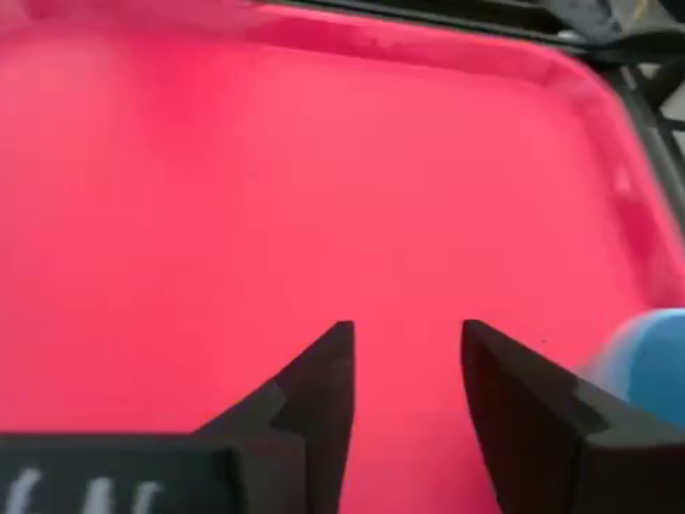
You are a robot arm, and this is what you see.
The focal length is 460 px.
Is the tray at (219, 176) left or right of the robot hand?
Left.
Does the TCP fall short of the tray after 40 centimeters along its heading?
Nope.
